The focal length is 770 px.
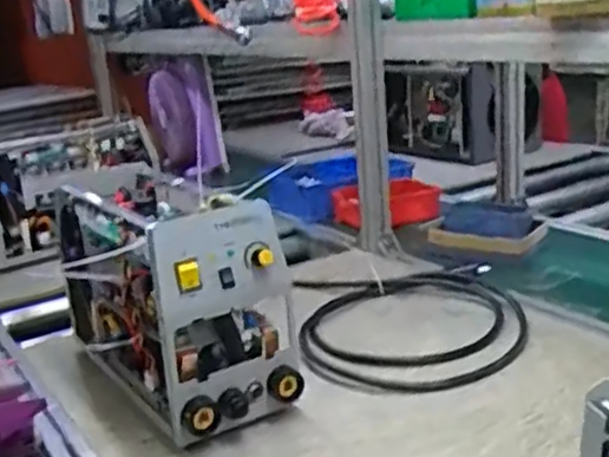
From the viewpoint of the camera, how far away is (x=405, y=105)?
2079 mm

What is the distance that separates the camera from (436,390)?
0.892 metres

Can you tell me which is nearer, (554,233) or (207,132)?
(554,233)

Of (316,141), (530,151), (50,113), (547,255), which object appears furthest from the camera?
(316,141)

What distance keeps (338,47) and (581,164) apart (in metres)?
0.878

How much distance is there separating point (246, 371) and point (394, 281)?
410 millimetres

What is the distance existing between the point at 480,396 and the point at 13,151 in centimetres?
93.0

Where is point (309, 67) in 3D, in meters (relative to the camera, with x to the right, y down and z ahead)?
(0.019, -0.554, 2.654)

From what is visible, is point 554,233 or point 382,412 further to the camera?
point 554,233

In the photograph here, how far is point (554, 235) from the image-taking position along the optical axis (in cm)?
134.9

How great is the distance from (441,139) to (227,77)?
75.6cm

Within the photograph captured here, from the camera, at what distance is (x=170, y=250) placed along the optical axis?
76.5 cm

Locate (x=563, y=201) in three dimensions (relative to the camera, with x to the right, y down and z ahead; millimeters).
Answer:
(613, -64, 1810)

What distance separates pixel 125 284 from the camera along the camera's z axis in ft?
2.781

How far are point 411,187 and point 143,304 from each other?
33.72 inches

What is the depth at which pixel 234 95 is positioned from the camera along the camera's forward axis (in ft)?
8.728

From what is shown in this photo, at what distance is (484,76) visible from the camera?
1.952 m

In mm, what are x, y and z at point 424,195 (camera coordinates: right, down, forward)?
(248, -69, 1591)

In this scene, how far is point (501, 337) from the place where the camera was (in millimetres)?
987

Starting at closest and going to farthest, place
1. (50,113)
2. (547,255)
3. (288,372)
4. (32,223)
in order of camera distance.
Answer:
(288,372)
(547,255)
(32,223)
(50,113)

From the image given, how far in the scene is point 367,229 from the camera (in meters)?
1.363

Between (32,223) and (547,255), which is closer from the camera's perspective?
(547,255)

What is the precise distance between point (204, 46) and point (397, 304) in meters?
1.002
